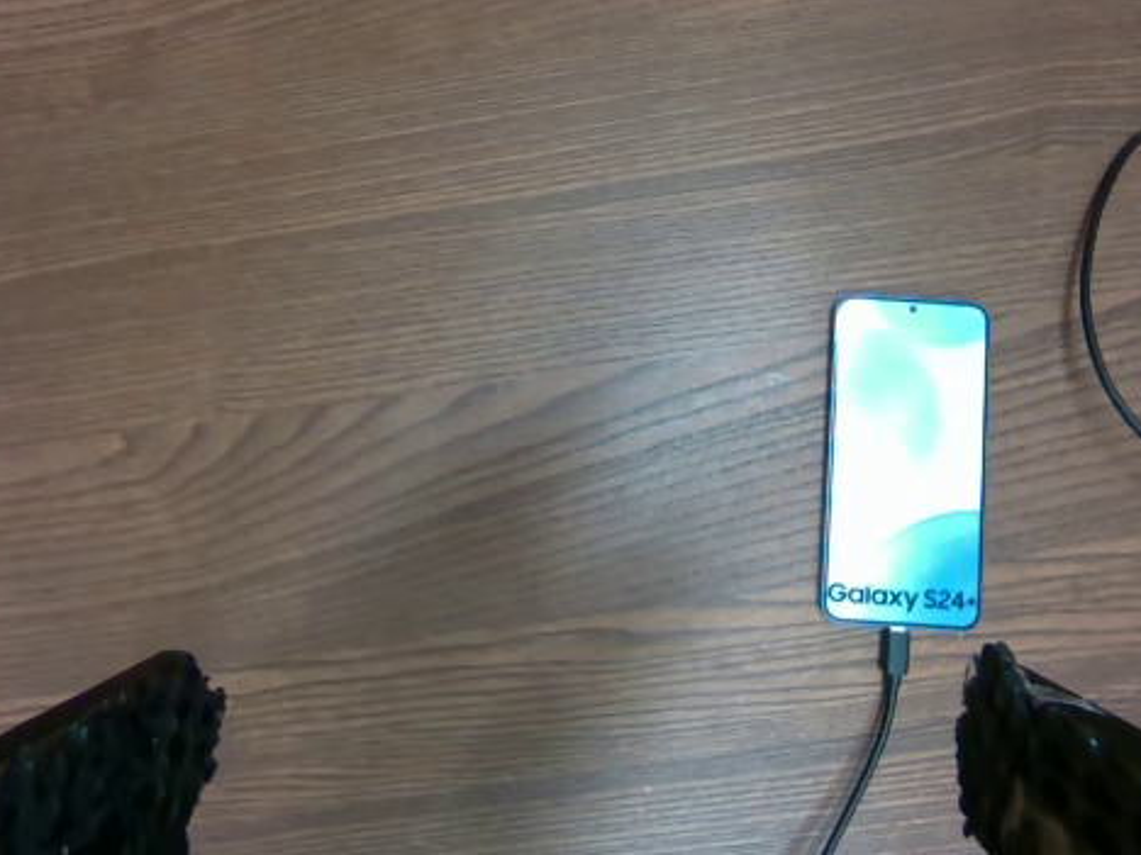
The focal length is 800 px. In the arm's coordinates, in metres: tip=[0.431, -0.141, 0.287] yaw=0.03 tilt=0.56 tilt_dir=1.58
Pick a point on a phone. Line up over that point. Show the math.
Phone: at (913, 344)
Spot straight below the gripper: (585, 552)
Gap right in the image ≈ 0.158 m
Gap up in the image ≈ 0.103 m
Image right, in the arm's axes = (cos(yaw), sin(yaw)) = (cos(0.03), sin(0.03)) = (1.000, 0.030)
Image up, in the arm's axes = (-sin(yaw), cos(yaw)) = (-0.030, 1.000)
Move = gap right * image right + gap up * image up = 0.158 * (1.000, 0.030) + 0.103 * (-0.030, 1.000) = (0.155, 0.108) m
Target = tip + move = (0.431, -0.141) + (0.155, 0.108) = (0.586, -0.033) m
Length of the move = sqrt(0.155^2 + 0.108^2) = 0.189 m
Lined up before moving (within 0.02 m)? 0.189 >= 0.02, so no
